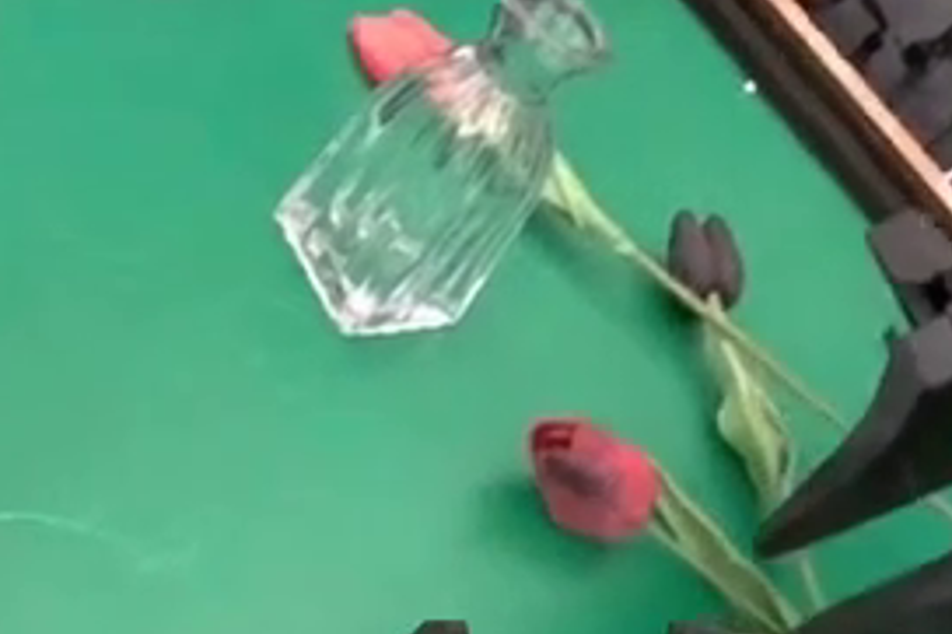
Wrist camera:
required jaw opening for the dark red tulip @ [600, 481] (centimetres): 4.2
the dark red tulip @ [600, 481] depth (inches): 13.4
